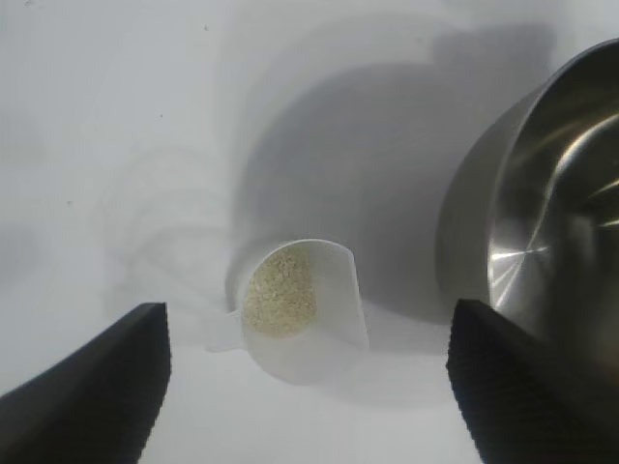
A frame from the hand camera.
What's the distance to the spot at pixel column 362, row 112 from the camera position, in mm? A rough figure will do. Answer: 342 millimetres.
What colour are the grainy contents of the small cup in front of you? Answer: They are a yellowish-tan colour.
Taking 800 millimetres as the threshold, is the scoop @ column 319, row 330 beyond it from the camera? Answer yes or no. Answer: No.
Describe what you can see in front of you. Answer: A small white plastic scoop holding yellowish grainy material is on a white surface beside a shiny metal container, with two dark gripper fingers at the bottom of the view.
What distance is the spot at pixel column 564, row 108 from the camera at, in mm? A rough figure will do. Answer: 314 millimetres.
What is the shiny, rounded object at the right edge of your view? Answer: It is an open metal container, like a pot or bowl, only partly in view.
I need to know if the spot at pixel column 146, row 43 is closer than 490 millimetres to the camera. Answer yes or no. Answer: Yes.
